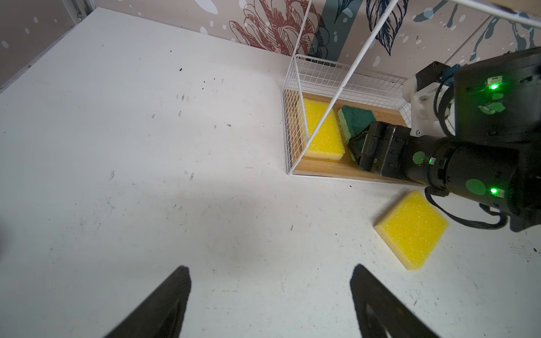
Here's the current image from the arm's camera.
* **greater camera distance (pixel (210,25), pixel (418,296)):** Pixel (210,25).
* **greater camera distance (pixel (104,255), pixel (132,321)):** Pixel (104,255).
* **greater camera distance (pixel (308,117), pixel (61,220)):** Pixel (308,117).
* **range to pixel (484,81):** 151 millimeters.
